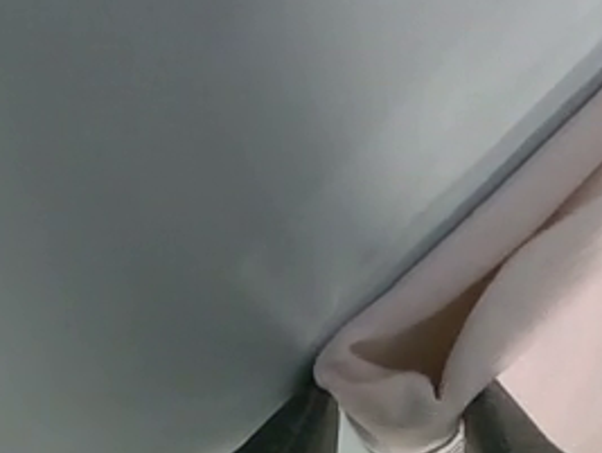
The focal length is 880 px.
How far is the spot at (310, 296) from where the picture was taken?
~5.0 inches
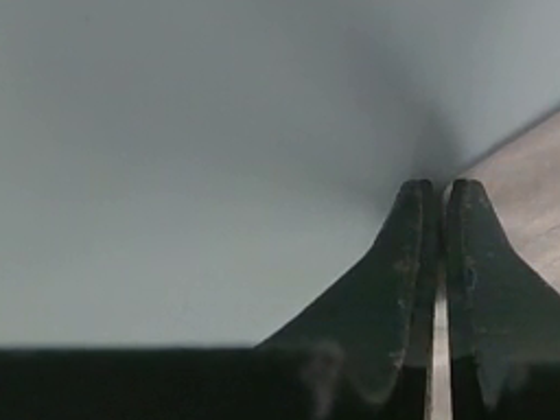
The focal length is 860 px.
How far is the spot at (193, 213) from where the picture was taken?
~5.9 inches
